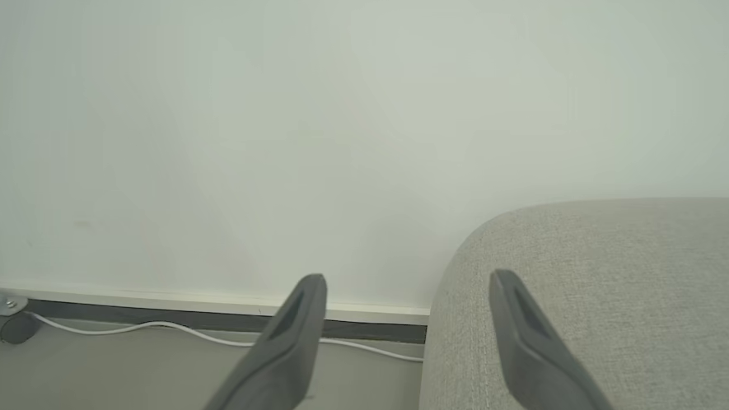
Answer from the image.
Depth of the seat at 700,331 from the viewer? Measure in centimeters. -> 17.2 centimetres, roughly.
How far is the point at 724,361 from me, looking through this camera? Measure in centimeters. -> Looks like 15.5 centimetres.
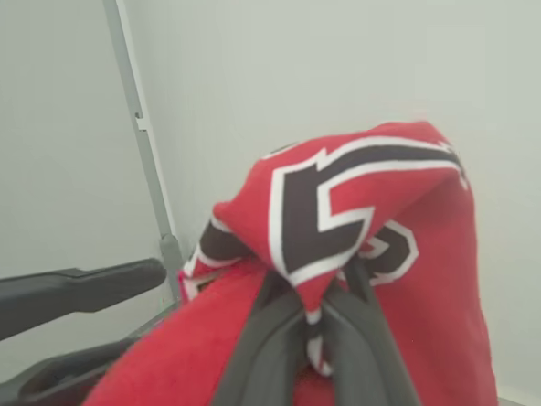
Depth of the point at 381,13 from the viewer? Measure in centimeters. -> 57.9 centimetres, roughly.
How far is the jersey at 365,195 from me, looking through this camera? Measure in centimeters. -> Looks like 8.9 centimetres.
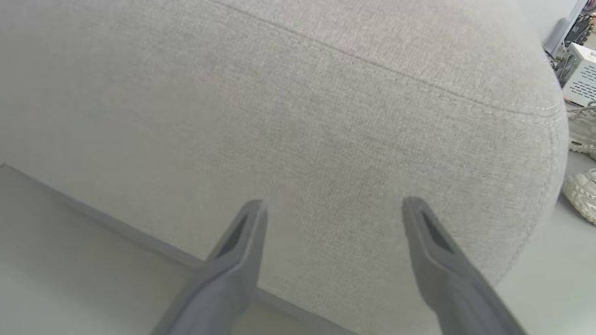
Depth of the point at 581,105 from the viewer? Measure in centimeters. -> 110.2 centimetres, roughly.
How far is the point at 223,195 from me, looking through this camera? Measure in centimeters. -> Looks like 25.8 centimetres.
